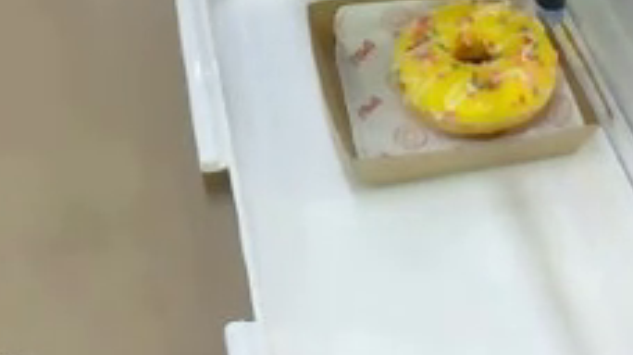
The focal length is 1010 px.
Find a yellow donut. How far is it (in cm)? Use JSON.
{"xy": [473, 62], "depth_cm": 56.3}
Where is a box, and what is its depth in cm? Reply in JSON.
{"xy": [517, 148], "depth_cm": 53.1}
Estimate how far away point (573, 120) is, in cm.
53.7
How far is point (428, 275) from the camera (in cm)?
49.9
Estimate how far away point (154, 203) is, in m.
0.551
